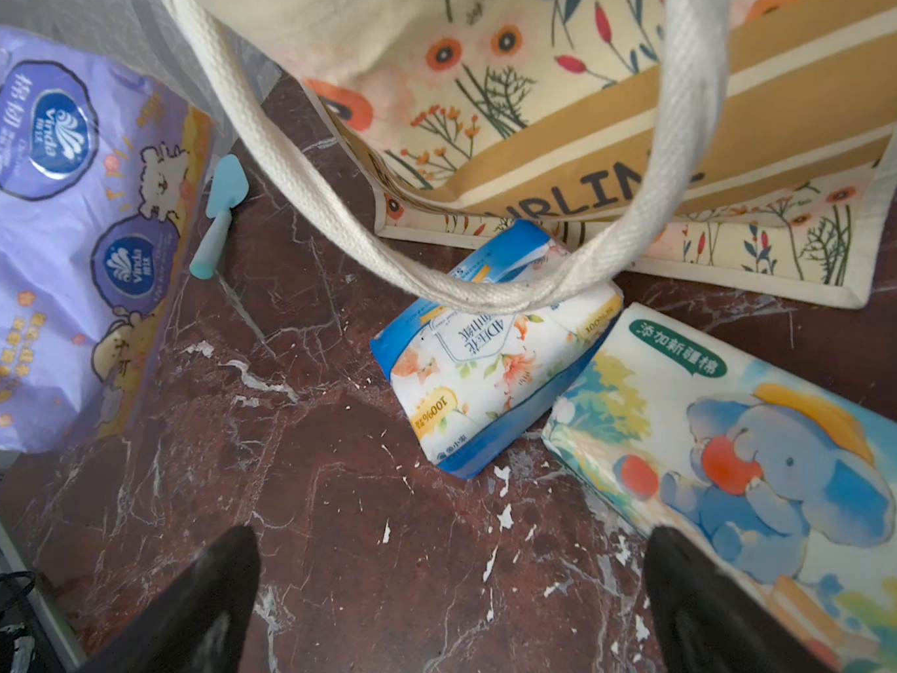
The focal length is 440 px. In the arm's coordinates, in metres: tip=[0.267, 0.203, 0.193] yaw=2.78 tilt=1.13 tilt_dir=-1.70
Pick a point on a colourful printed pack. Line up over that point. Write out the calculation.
Colourful printed pack: pixel (831, 507)
Going straight down, the gripper lands at: (600, 593)
Offset right in the picture ~ 0.098 m
Offset up in the picture ~ 0.022 m
Picture right, in the arm's axes = (cos(yaw), sin(yaw)) = (cos(2.78), sin(2.78)) = (-0.935, 0.354)
Picture up, in the arm's axes = (-sin(yaw), cos(yaw)) = (-0.354, -0.935)
Move = offset right * picture right + offset up * picture up = 0.098 * (-0.935, 0.354) + 0.022 * (-0.354, -0.935) = (-0.099, 0.014) m
New position = tip + move = (0.267, 0.203) + (-0.099, 0.014) = (0.168, 0.217) m
Distance to move = sqrt((-0.099)**2 + 0.014**2) = 0.100 m
Lined up already (within 0.02 m)? 0.100 >= 0.02, so no
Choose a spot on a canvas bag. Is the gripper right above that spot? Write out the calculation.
Canvas bag: pixel (508, 40)
Going straight down, the gripper lands at: (600, 593)
Offset right in the picture ~ 0.028 m (as if seen from straight overhead; perspective puts the point's pixel left of the landing spot)
Offset up in the picture ~ 0.140 m
Picture right, in the arm's axes = (cos(yaw), sin(yaw)) = (cos(2.78), sin(2.78)) = (-0.935, 0.354)
Picture up, in the arm's axes = (-sin(yaw), cos(yaw)) = (-0.354, -0.935)
Move = offset right * picture right + offset up * picture up = 0.028 * (-0.935, 0.354) + 0.140 * (-0.354, -0.935) = (-0.076, -0.121) m
New position = tip + move = (0.267, 0.203) + (-0.076, -0.121) = (0.191, 0.082) m
Distance to move = sqrt((-0.076)**2 + (-0.121)**2) = 0.143 m
Lined up (within 0.02 m)? 0.143 >= 0.02, so no
